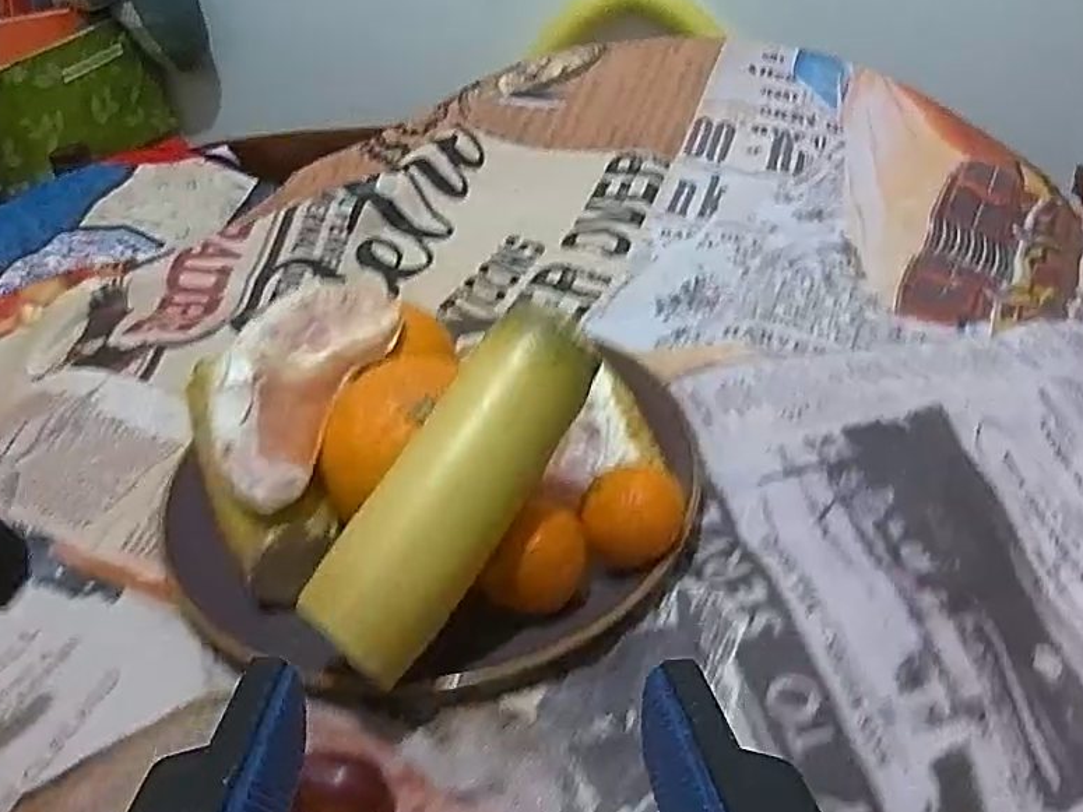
### will need to grip the long yellow-green fruit, how wide is it
Round it. Use a full sentence.
The width across the long yellow-green fruit works out to 0.04m.

### Please estimate the real-world length of the long yellow-green fruit, taking its longest visible dimension. Round it. Use a full sentence.
Taking its longest dimension, the long yellow-green fruit measures about 0.11m.

### depth from camera for the long yellow-green fruit
Round it. Use a full sentence.
The long yellow-green fruit lies at roughly 0.23m from the camera.

### the depth at the dark red grape? Round it. Use a full sentence.
Relative to the camera, the dark red grape sits at a depth of 0.21m.

### Which is nearer to the camera, would you say: the dark round plate or the green bag? Use a full sentence.
Of the dark round plate and the green bag, the shallower in depth is the dark round plate.

### Calculate the distance from the green bag located at (x=45, y=105) to the long yellow-green fruit located at (x=450, y=491). Round it. Use a full sentence.
Taking depth into account, the green bag and the long yellow-green fruit are 1.56m apart.

